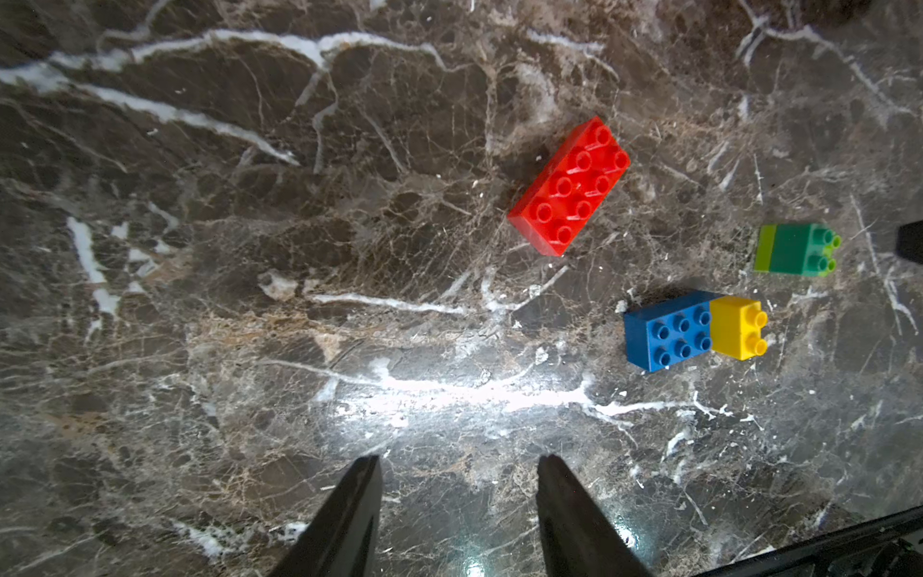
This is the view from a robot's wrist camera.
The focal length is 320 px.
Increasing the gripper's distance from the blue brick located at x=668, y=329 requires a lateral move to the left.
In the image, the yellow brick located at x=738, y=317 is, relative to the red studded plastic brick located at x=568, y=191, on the right.
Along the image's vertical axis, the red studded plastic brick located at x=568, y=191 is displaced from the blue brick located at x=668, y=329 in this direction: up.
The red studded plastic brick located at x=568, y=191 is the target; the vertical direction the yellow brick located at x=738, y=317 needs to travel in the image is up.
